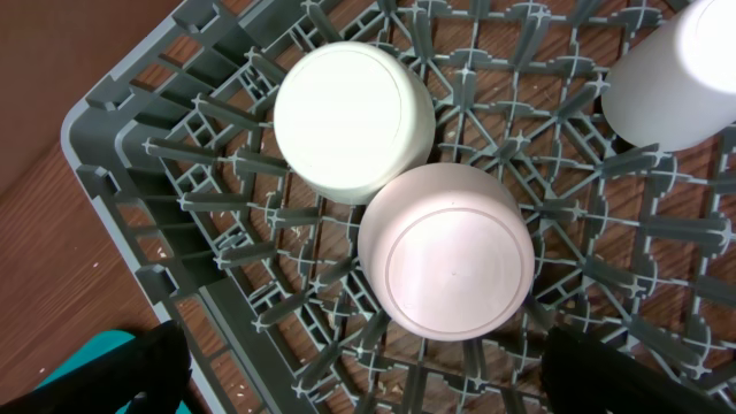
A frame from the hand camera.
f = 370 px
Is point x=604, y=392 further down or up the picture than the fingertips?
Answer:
Down.
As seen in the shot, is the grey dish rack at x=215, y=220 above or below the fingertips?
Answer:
Above.
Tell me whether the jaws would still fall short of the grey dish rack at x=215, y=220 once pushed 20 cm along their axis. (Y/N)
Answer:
Y.
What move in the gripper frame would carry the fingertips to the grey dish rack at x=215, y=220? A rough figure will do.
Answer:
Left by 6 in; down by 4 in; forward by 10 in.
